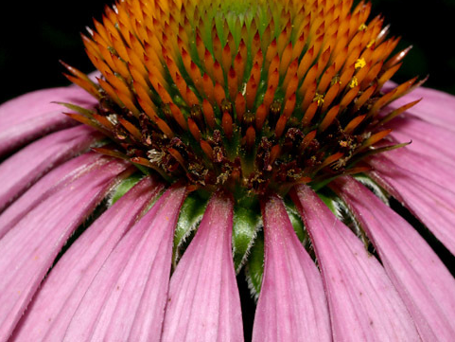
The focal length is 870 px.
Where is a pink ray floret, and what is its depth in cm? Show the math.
Position in the image: (205, 282)
Edges: (196, 341), (220, 193)
Apparent size = √((220 − 196)² + (341 − 193)²) = 150 px
Actual size ≈ 1.2 cm
Distance from the camera = focal length × actual size ÷ apparent size = 870 × 1.2 ÷ 150 = 7.0 cm
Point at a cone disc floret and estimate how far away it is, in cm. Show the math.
Position in the image: (241, 77)
Edges: (71, 71), (414, 85)
Apparent size = √((414 − 71)² + (85 − 71)²) = 343 px
Actual size ≈ 3.3 cm
Distance from the camera = focal length × actual size ÷ apparent size = 870 × 3.3 ÷ 343 = 8.4 cm
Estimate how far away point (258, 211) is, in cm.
7.9
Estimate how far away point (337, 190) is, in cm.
8.1
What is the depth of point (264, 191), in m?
0.08
